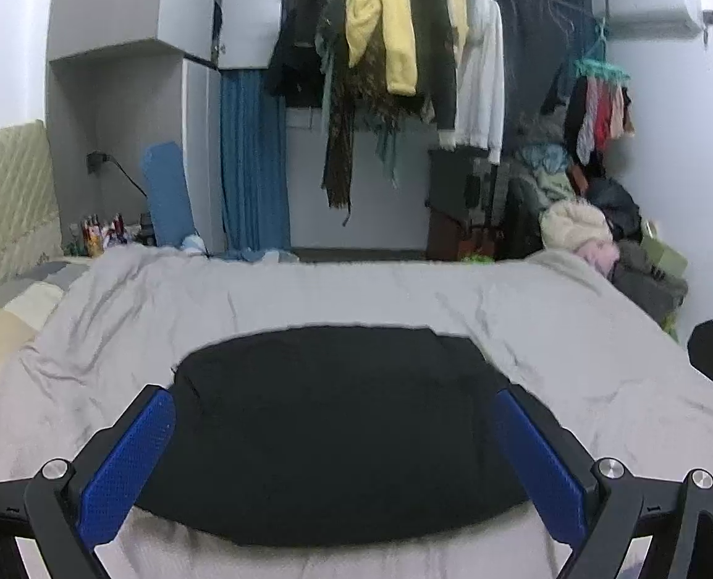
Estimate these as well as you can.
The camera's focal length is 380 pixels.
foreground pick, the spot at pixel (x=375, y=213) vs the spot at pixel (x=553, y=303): the spot at pixel (x=553, y=303)
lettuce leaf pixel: no lettuce leaf in view
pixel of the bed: (x=558, y=319)
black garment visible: yes
